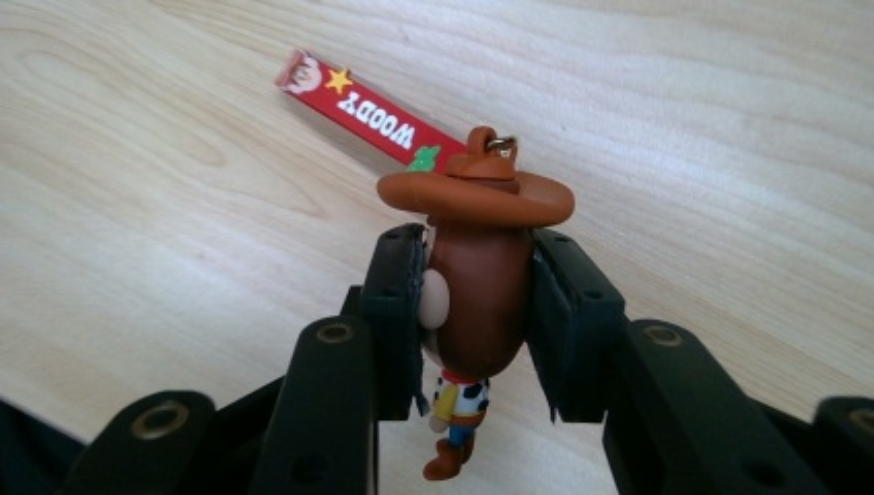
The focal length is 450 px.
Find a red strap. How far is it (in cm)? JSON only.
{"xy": [374, 116], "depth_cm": 17.7}
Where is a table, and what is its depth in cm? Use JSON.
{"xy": [668, 114], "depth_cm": 17.7}
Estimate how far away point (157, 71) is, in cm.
19.1
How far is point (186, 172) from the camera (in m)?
0.190
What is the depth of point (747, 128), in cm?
17.6
